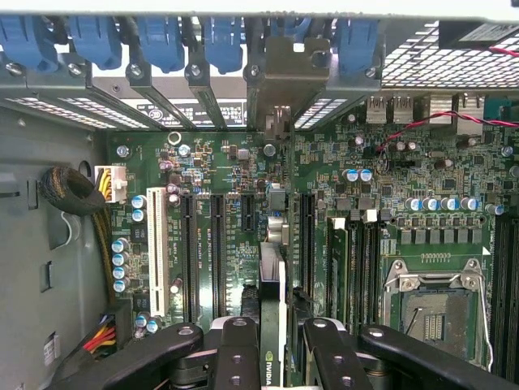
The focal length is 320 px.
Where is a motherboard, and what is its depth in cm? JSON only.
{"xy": [381, 231], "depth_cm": 22.6}
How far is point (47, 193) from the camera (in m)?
0.155
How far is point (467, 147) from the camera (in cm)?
22.0
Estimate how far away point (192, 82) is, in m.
0.111
